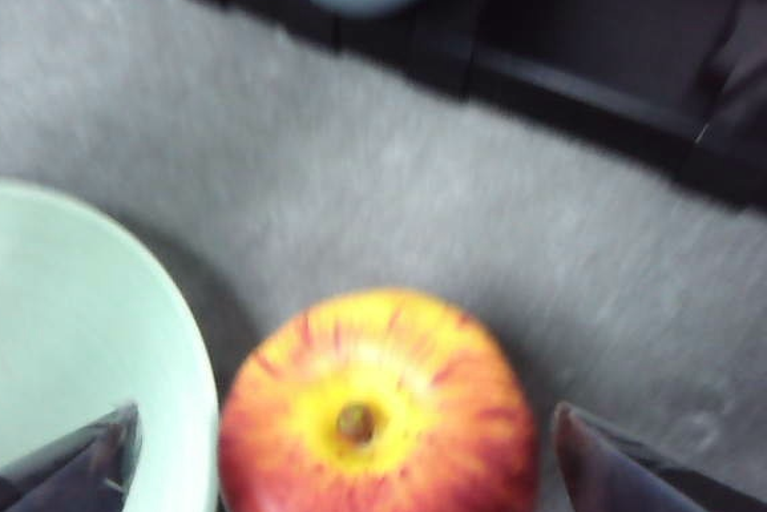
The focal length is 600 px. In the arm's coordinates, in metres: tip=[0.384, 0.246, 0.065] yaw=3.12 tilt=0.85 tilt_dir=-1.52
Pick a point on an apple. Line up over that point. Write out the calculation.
Apple: pixel (375, 447)
Going straight down, the gripper lands at: (351, 421)
Gap right in the image ≈ 0.006 m
Gap up in the image ≈ -0.011 m
Image right, in the arm's axes = (cos(yaw), sin(yaw)) = (cos(3.12), sin(3.12)) = (-1.000, 0.022)
Image up, in the arm's axes = (-sin(yaw), cos(yaw)) = (-0.022, -1.000)
Move = gap right × image right + gap up × image up = 0.006 × (-1.000, 0.022) + (-0.011) × (-0.022, -1.000) = (-0.006, 0.011) m
Goal = tip + move = (0.384, 0.246) + (-0.006, 0.011) = (0.378, 0.257) m
Length of the move = √((-0.006)² + 0.011²) = 0.013 m
Lined up before the move (within 0.02 m)? 0.013 < 0.02, so yes
